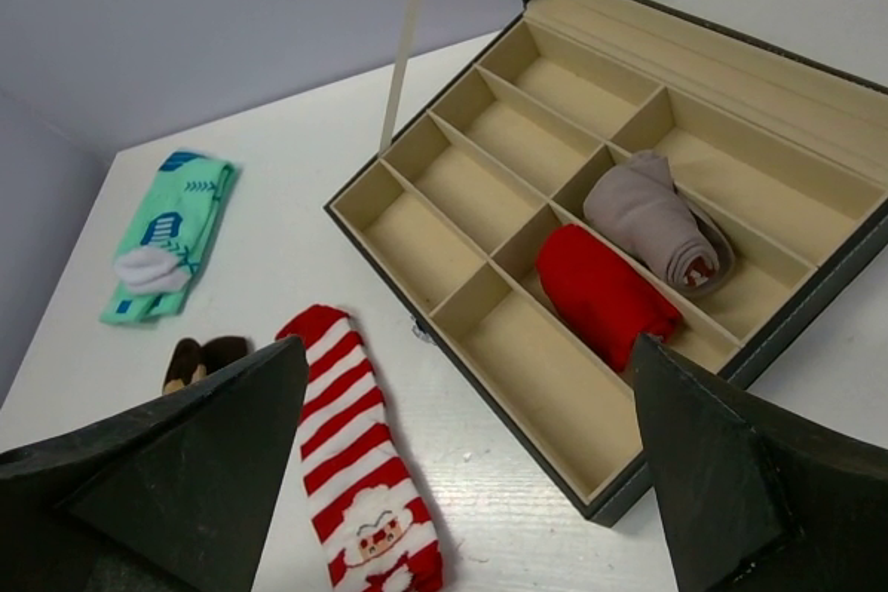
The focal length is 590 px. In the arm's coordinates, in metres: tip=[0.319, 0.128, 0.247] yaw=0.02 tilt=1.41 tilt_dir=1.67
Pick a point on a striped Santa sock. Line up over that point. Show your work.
Striped Santa sock: at (371, 520)
Where the gripper would land: (660, 497)
Error right in the picture ~ -0.190 m
Error up in the picture ~ -0.004 m
Picture right, in the arm's axes = (cos(yaw), sin(yaw)) = (cos(0.02), sin(0.02)) = (1.000, 0.020)
Picture up, in the arm's axes = (-sin(yaw), cos(yaw)) = (-0.020, 1.000)
Move = error right * picture right + error up * picture up = -0.190 * (1.000, 0.020) + (-0.004) * (-0.020, 1.000) = (-0.190, -0.008) m
Target = tip + move = (0.319, 0.128) + (-0.190, -0.008) = (0.129, 0.120) m
Distance to move = sqrt((-0.190)**2 + (-0.008)**2) = 0.190 m
Lined up before the move (within 0.02 m)? 0.190 >= 0.02, so no
